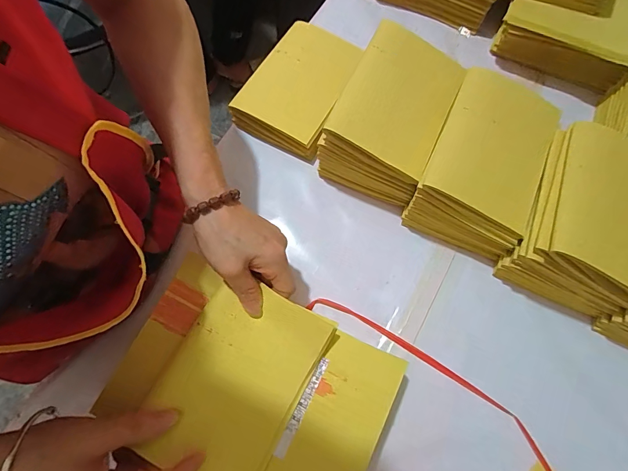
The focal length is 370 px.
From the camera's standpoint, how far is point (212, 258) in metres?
0.29

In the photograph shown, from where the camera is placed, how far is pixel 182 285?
34.3cm

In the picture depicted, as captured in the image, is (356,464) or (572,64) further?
(572,64)

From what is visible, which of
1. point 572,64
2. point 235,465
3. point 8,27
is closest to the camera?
point 8,27

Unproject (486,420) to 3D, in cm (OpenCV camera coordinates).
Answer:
(17.4, 18.6, 36.8)

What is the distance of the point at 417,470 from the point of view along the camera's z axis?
361mm

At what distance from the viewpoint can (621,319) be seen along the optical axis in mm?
363

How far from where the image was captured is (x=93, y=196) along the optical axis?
0.931 feet

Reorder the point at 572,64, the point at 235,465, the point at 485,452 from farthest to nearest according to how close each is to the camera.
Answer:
the point at 572,64 → the point at 485,452 → the point at 235,465

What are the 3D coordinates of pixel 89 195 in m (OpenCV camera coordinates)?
(-0.173, -0.031, 0.280)

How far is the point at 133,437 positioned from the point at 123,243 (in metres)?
0.15

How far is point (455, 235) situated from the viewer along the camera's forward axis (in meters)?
0.41

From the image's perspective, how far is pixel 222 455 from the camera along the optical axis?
28.6cm

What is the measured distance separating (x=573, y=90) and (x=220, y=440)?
0.61m

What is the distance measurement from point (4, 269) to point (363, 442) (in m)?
0.28

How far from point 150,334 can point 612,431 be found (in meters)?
0.49

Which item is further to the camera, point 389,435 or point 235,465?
point 389,435

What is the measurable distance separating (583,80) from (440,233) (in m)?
0.32

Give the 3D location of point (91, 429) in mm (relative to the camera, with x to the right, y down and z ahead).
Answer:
(-156, 136, 256)

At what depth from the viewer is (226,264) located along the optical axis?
0.29 metres

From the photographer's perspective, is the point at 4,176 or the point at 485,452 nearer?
the point at 4,176

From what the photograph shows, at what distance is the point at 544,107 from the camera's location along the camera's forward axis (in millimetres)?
390
